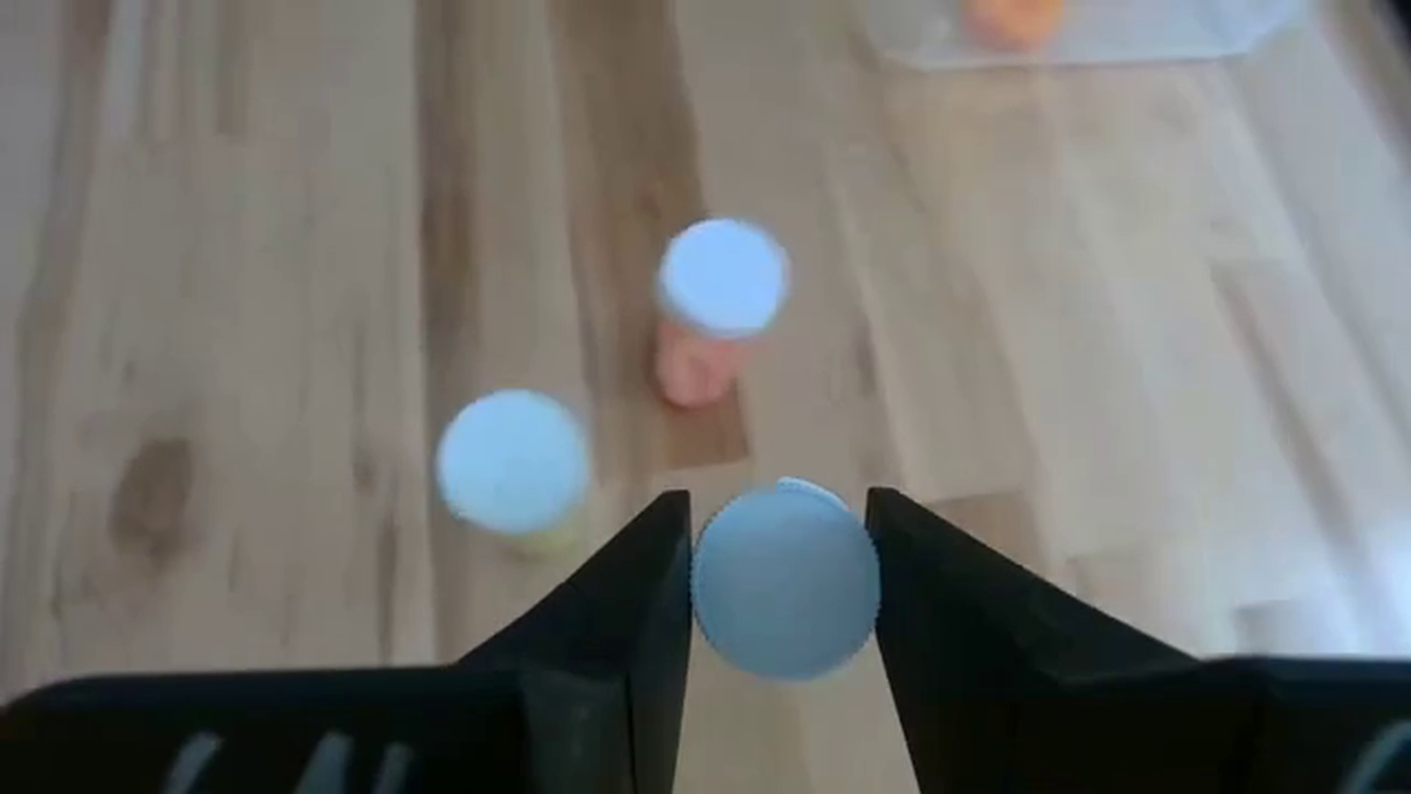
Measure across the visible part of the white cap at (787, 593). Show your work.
True span: about 2.6 cm
Endpoints: (787, 477), (787, 680)
Apparent span = 680 - 477 = 203 px
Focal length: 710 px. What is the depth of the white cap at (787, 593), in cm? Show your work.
Distance from the camera = focal length * true span / apparent span = 710 * 2.6 / 203 = 9.1 cm
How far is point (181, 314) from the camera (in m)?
0.188
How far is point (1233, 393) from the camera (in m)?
0.231
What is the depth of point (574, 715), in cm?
4.6
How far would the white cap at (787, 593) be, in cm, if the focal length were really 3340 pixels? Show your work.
Distance from the camera = focal length * true span / apparent span = 3340 * 2.6 / 203 = 42.8 cm
